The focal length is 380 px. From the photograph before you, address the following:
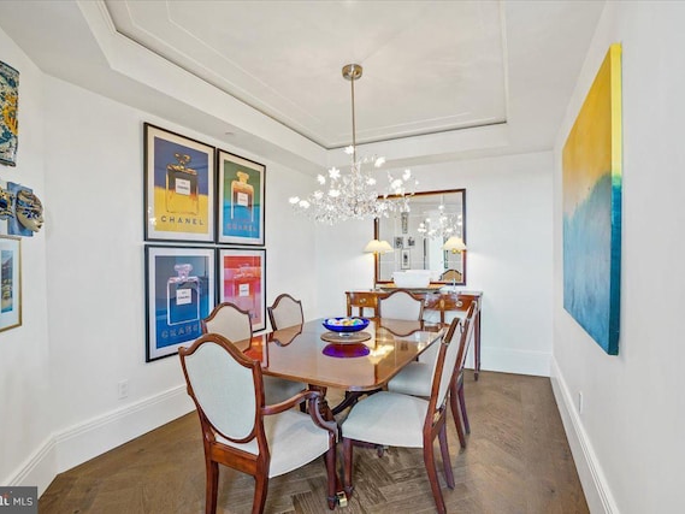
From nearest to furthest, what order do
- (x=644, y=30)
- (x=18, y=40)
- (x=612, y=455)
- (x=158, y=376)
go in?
(x=644, y=30) → (x=612, y=455) → (x=18, y=40) → (x=158, y=376)

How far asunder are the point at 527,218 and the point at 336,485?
3.42 metres

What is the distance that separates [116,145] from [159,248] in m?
0.82

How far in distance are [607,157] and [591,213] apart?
0.38 metres

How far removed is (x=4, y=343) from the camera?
1865mm

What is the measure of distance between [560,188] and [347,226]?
100 inches

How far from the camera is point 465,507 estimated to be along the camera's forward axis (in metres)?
1.98

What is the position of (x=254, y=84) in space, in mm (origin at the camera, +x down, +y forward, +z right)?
(-1394, 3037, -713)

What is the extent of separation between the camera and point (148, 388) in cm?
293

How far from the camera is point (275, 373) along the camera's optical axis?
193 centimetres

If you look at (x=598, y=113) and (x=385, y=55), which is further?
(x=385, y=55)

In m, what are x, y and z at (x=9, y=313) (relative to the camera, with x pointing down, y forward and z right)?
(0.29, 1.89, -1.69)

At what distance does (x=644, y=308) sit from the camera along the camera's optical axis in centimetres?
122

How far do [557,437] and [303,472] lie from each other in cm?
181

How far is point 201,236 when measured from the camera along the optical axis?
133 inches

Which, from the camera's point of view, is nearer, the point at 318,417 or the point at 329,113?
the point at 318,417

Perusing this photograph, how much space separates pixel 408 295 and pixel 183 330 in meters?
2.06

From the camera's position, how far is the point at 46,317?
2307mm

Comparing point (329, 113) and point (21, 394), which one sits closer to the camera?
point (21, 394)

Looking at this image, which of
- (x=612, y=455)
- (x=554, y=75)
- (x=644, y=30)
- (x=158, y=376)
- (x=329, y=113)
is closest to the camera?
(x=644, y=30)

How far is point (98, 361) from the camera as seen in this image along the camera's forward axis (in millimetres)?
2599

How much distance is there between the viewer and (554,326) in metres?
3.85

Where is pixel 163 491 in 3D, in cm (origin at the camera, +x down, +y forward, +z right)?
(133, 213, -102)
